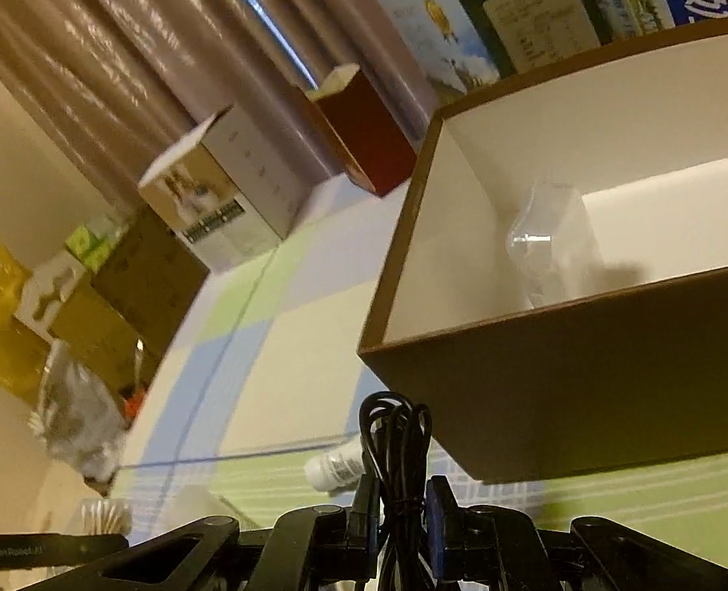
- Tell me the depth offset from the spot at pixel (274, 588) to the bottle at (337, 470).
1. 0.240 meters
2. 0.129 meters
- 1
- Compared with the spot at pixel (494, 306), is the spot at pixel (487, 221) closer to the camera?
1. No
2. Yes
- 1
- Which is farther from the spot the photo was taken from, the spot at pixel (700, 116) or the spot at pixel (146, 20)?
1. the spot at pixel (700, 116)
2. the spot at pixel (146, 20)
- 2
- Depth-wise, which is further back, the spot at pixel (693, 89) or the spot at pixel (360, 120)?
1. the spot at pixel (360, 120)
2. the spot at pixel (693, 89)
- 1
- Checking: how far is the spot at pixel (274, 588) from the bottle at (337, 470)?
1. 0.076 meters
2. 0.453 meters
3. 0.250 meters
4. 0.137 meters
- 3
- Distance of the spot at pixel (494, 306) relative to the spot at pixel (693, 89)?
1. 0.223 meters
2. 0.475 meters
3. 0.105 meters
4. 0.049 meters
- 1
